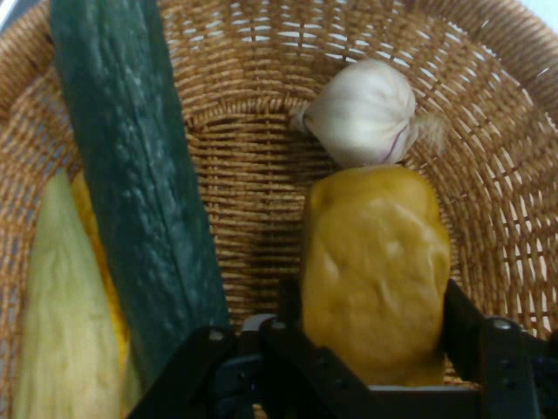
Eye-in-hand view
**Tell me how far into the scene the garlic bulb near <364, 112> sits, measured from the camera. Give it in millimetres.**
From the lens, the garlic bulb near <364, 112> is about 215 millimetres away.

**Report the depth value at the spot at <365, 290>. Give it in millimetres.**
The distance from the camera to the spot at <365, 290> is 155 millimetres.

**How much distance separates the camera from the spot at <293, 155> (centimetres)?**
The spot at <293, 155> sits 25.5 centimetres from the camera.

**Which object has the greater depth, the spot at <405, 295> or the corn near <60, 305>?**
Between the corn near <60, 305> and the spot at <405, 295>, the one that lies farther from the camera is the corn near <60, 305>.

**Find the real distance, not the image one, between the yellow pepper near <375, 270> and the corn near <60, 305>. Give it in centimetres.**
The distance of the yellow pepper near <375, 270> from the corn near <60, 305> is about 12.1 centimetres.

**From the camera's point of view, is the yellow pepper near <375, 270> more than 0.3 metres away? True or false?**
False.

